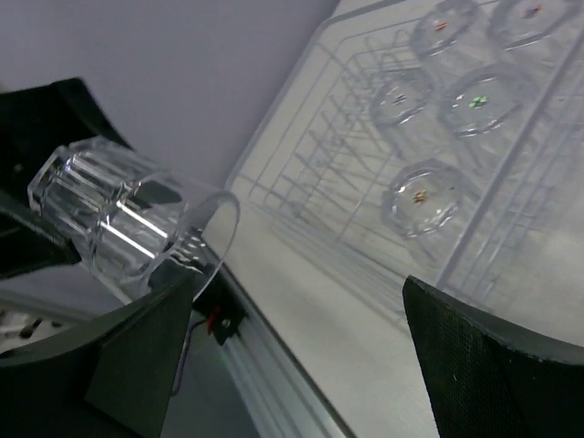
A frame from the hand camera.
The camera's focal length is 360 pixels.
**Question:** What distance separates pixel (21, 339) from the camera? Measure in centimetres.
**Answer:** About 131.3 cm.

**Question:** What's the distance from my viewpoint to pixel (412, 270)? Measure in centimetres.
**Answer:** Pixel (412, 270) sits about 37.5 cm away.

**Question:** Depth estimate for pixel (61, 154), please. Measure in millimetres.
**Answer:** I'd say 188 mm.

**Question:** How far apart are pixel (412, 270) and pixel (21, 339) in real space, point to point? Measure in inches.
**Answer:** Around 60.3 in.

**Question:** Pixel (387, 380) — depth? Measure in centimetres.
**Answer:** About 34.5 cm from the camera.

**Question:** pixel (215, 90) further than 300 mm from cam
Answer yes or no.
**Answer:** yes

